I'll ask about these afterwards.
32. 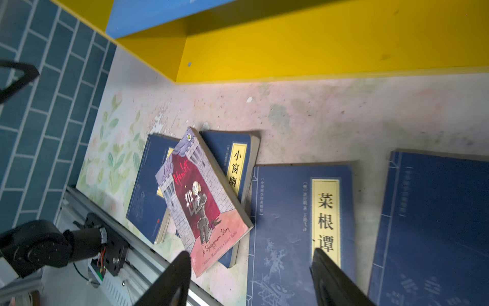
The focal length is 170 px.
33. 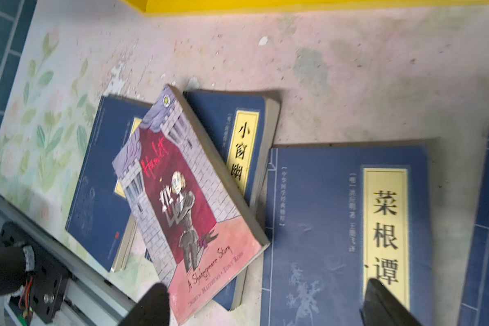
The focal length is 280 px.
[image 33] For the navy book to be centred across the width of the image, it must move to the right.
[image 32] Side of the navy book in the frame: left.
